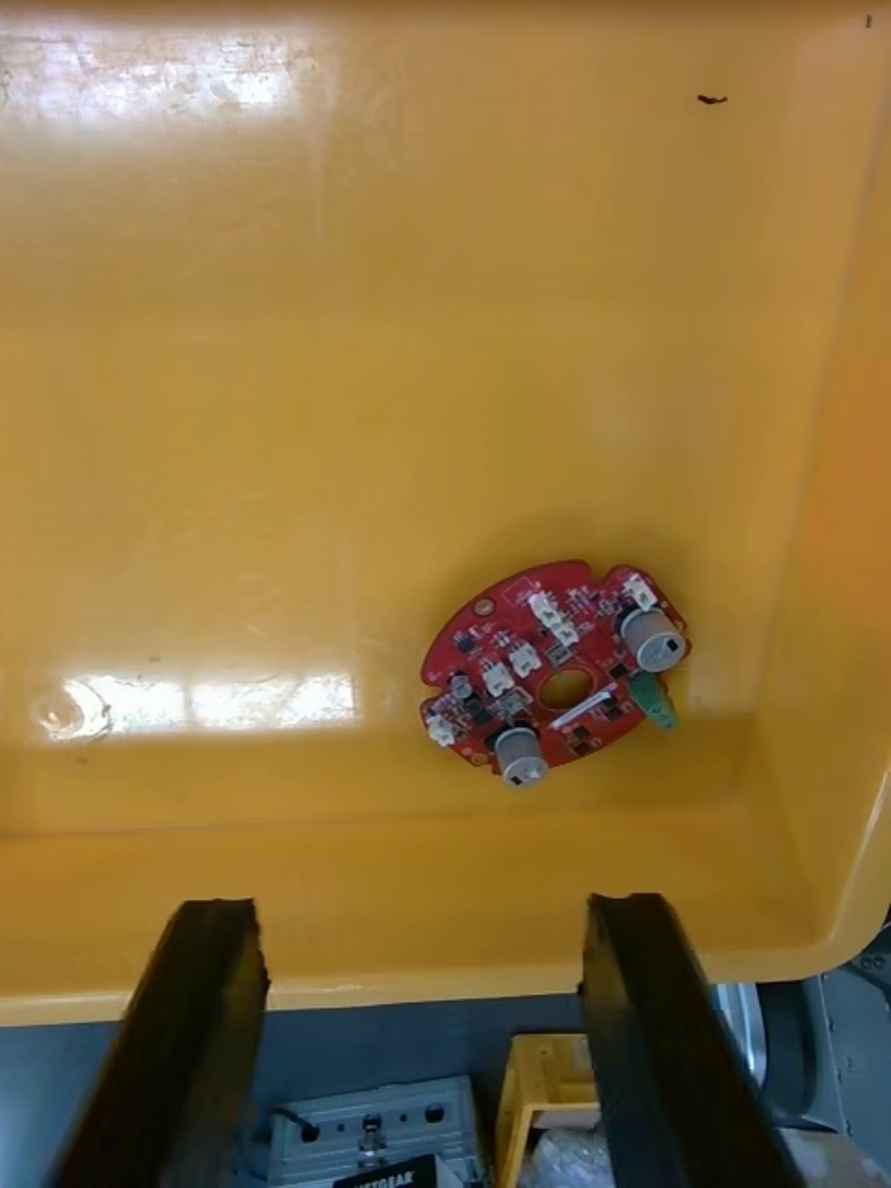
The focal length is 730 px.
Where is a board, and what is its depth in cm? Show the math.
Position in the image: (552, 671)
Edges: (423, 722), (678, 614)
Size in pixels = √((678 - 423)² + (722 - 614)²) = 277 px
True size ≈ 9.3 cm
Distance from the camera = focal length × true size / size in pixels = 730 × 9.3 / 277 = 24.5 cm
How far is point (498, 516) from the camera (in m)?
0.233
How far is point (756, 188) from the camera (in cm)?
19.4
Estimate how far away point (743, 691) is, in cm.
27.0
